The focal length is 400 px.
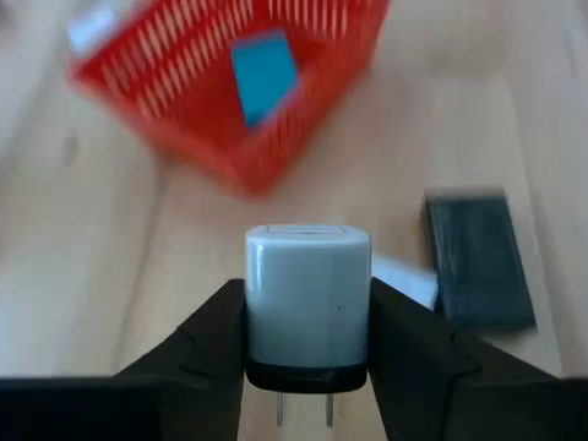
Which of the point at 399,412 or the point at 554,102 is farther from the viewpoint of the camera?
the point at 554,102

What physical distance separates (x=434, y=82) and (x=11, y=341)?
0.274 metres

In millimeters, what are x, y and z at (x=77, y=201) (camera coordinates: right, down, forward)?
(-129, -11, 228)

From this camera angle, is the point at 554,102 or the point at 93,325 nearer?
the point at 93,325

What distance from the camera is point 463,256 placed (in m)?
0.171

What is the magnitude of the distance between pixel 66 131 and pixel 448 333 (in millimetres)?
270

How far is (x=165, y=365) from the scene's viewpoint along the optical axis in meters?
0.060

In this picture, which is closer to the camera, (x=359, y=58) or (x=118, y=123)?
(x=359, y=58)

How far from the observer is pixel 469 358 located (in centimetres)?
6.5

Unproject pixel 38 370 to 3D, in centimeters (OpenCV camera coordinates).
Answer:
(-12.3, 7.2, 18.1)

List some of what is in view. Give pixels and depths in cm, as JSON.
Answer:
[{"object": "white charger block", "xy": [306, 294], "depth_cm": 8.2}]

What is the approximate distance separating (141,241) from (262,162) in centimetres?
8.3

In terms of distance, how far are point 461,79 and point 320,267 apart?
210 millimetres

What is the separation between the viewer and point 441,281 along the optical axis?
0.545 feet

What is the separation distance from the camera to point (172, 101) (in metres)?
0.237

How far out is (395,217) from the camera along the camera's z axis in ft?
0.665

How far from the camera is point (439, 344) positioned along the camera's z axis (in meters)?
0.069

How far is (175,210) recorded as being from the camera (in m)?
0.218
